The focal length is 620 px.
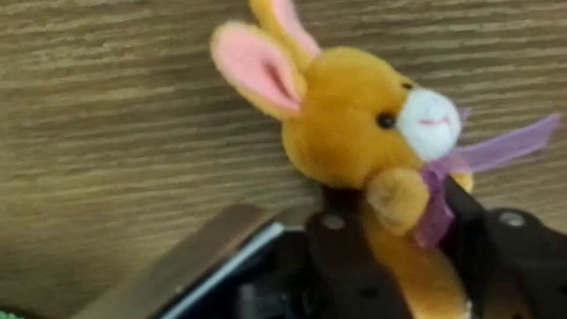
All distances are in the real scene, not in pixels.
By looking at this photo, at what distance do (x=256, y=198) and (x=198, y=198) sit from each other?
16 mm

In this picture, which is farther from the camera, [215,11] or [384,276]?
[215,11]

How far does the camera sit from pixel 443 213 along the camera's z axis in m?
0.138

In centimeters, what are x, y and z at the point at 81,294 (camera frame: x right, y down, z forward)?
(-6.0, 4.0, 18.6)

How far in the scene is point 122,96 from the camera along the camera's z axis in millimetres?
166

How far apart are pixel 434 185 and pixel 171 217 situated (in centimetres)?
7.8

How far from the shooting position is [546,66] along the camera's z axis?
0.172 m

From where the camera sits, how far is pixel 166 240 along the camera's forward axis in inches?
7.17

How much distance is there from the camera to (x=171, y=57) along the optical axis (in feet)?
0.536

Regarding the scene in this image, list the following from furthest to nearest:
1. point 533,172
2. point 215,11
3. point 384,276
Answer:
point 533,172 > point 215,11 > point 384,276

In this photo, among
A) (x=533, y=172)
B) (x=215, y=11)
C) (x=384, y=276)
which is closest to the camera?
(x=384, y=276)

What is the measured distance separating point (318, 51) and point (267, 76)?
0.016 metres

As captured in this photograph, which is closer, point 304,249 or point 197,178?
point 304,249

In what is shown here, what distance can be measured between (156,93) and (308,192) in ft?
0.168

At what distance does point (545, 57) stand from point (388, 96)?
5.7 centimetres

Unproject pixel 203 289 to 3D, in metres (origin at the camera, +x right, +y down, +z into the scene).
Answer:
(-0.014, 0.022, 0.105)

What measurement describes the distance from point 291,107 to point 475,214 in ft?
0.160

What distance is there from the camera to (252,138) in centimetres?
17.3

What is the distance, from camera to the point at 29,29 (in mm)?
158

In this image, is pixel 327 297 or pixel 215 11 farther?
pixel 215 11

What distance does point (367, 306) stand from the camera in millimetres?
97

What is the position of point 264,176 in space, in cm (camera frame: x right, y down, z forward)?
(-0.6, 0.5, 17.7)

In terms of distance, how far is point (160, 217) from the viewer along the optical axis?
17.9 centimetres
